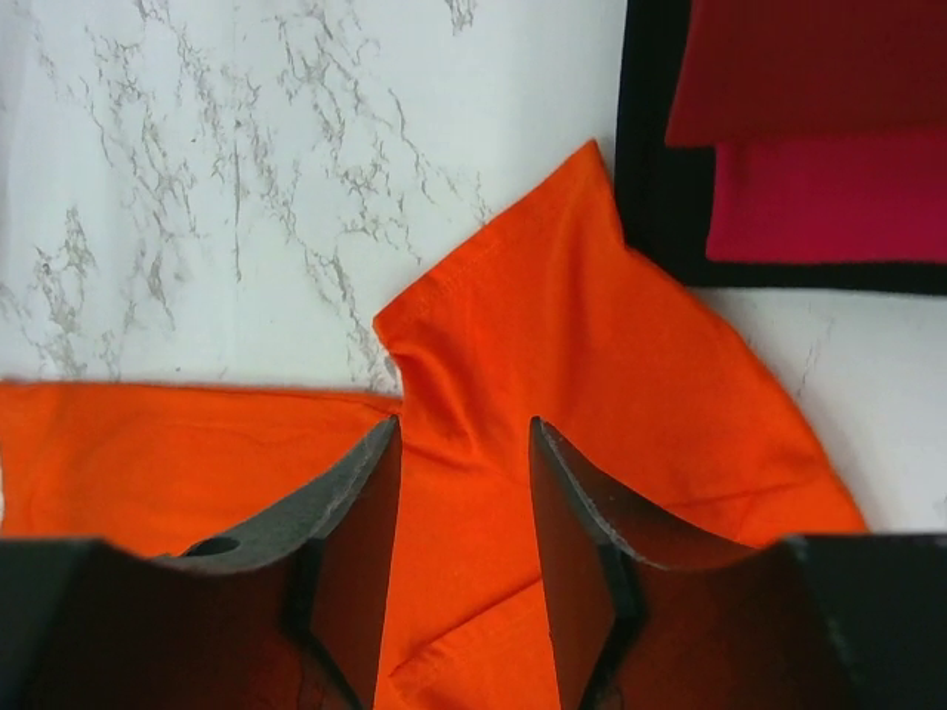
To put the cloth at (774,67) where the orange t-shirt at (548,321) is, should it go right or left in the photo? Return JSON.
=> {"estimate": "left"}
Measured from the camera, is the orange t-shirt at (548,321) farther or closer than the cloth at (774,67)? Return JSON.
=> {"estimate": "farther"}
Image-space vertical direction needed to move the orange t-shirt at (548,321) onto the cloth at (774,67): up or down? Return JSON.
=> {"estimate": "up"}
